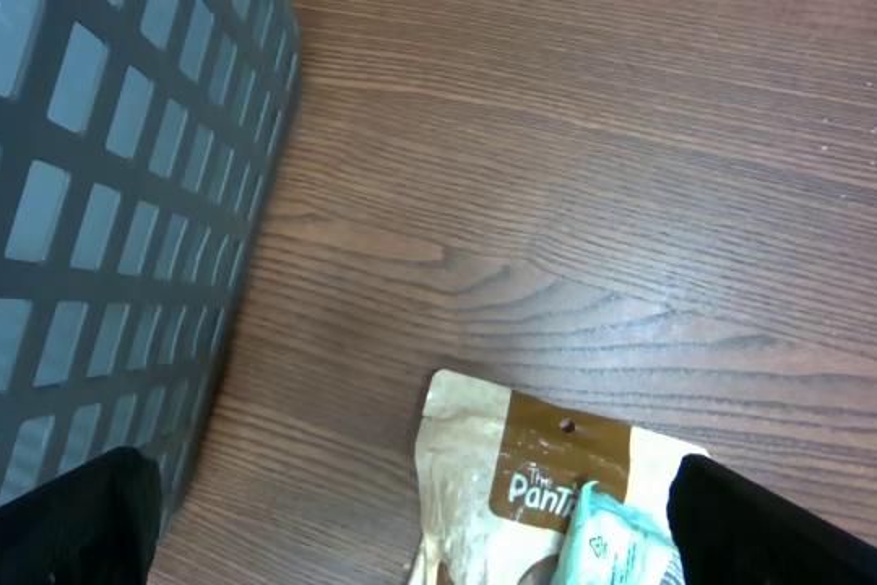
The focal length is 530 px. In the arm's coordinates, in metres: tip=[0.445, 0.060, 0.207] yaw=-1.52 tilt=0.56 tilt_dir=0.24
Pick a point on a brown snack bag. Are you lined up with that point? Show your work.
Brown snack bag: pixel (509, 455)
Going straight down, the gripper lands at: (447, 389)
Offset right in the image: about 0.032 m
Offset up in the image: about -0.032 m
Image right, in the arm's axes = (cos(yaw), sin(yaw)) = (cos(-1.52), sin(-1.52)) = (0.051, -0.999)
Image up, in the arm's axes = (-sin(yaw), cos(yaw)) = (0.999, 0.051)
Move = offset right * image right + offset up * image up = 0.032 * (0.051, -0.999) + (-0.032) * (0.999, 0.051) = (-0.030, -0.034) m
Goal = tip + move = (0.445, 0.060) + (-0.030, -0.034) = (0.415, 0.026) m
Length of the move = sqrt((-0.030)^2 + (-0.034)^2) = 0.045 m
Lined up (within 0.02 m)? 0.045 >= 0.02, so no
